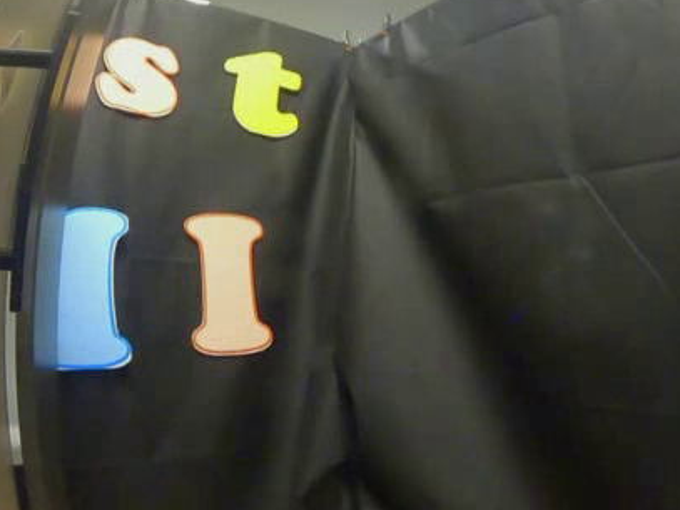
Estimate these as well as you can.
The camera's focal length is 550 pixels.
| true distance point x=642, y=507 to point x=106, y=102 | 119.6 centimetres |
| true distance point x=65, y=330 to point x=587, y=94 | 92.1 centimetres |
| true distance point x=92, y=387 to point x=391, y=428 | 55.2 centimetres |
| point x=418, y=147 vs point x=65, y=330 farther | point x=418, y=147 |
| point x=92, y=387 distance from lens | 78.1 centimetres |
| sensor-to-point x=642, y=507 distance | 58.6 centimetres |
